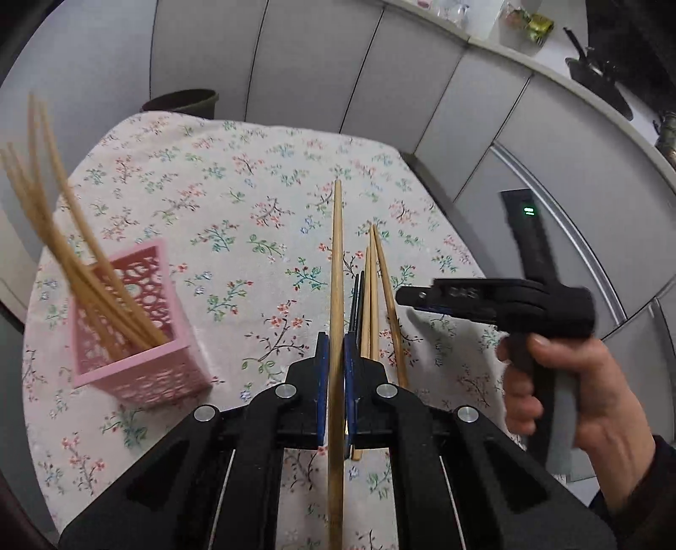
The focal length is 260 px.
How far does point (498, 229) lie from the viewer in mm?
775

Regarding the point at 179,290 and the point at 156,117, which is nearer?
the point at 179,290

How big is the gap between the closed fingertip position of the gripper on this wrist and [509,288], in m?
0.11

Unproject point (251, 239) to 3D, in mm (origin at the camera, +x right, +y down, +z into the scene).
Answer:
(-99, -43, 285)

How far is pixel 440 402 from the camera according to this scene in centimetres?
22.9

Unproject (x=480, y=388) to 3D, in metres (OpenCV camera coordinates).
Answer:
(0.163, 0.127, 0.246)

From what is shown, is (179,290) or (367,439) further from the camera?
(179,290)

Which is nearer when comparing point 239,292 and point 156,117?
point 239,292

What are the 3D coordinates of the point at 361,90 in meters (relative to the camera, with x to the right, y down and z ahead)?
(0.092, -0.750, 0.850)

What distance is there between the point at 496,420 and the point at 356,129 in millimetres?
1135

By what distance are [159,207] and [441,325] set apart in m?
0.38

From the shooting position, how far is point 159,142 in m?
0.32

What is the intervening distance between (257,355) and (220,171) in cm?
27.5

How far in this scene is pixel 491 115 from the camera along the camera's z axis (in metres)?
0.70

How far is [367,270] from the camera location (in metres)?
0.31

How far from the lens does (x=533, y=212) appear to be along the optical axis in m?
0.15

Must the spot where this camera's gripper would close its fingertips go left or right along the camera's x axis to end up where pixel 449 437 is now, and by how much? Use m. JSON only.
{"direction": "right", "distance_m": 0.034}

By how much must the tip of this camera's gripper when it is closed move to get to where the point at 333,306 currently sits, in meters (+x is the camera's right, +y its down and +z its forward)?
(-0.002, -0.019, 0.007)

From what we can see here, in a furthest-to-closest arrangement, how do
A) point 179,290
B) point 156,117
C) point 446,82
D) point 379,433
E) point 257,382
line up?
point 446,82 → point 156,117 → point 179,290 → point 257,382 → point 379,433

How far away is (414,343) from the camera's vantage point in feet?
0.87

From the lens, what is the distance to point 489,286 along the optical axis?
5.99 inches

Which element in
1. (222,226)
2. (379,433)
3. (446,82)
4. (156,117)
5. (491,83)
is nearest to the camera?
(379,433)

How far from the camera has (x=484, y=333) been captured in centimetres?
29.7

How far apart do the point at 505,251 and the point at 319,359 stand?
88.5 centimetres

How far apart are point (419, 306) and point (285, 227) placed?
0.18 meters

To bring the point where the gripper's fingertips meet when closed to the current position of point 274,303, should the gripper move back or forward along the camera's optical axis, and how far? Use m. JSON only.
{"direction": "forward", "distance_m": 0.119}

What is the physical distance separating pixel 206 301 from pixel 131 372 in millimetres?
136
